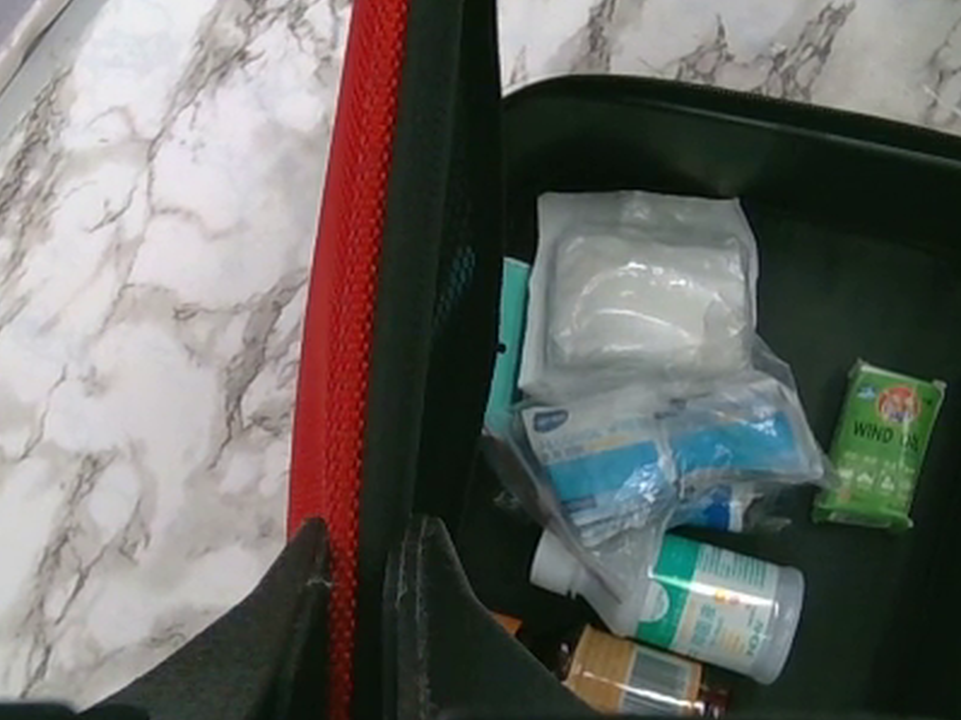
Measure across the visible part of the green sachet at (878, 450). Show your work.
Physical span ≈ 6.0 cm
Edges: (860, 524), (897, 375)
Span in pixels = sqrt((897 - 860)^2 + (524 - 375)^2) = 154 px
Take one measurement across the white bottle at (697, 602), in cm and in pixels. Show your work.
Physical span ≈ 9.8 cm
Edges: (536, 557), (793, 630)
Span in pixels = sqrt((793 - 536)^2 + (630 - 557)^2) = 267 px
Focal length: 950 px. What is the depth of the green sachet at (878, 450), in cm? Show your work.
Distance = focal length * physical span / span in pixels = 950 * 6.0 / 154 = 37.0 cm
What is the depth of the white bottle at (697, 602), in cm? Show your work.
Distance = focal length * physical span / span in pixels = 950 * 9.8 / 267 = 34.9 cm
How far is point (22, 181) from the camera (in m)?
0.510
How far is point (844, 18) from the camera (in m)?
0.419
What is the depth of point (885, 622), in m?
0.374
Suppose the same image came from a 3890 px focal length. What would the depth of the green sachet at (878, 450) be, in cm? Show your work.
Distance = focal length * physical span / span in pixels = 3890 * 6.0 / 154 = 151.6 cm
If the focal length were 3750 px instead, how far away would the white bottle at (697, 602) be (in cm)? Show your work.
Distance = focal length * physical span / span in pixels = 3750 * 9.8 / 267 = 137.6 cm
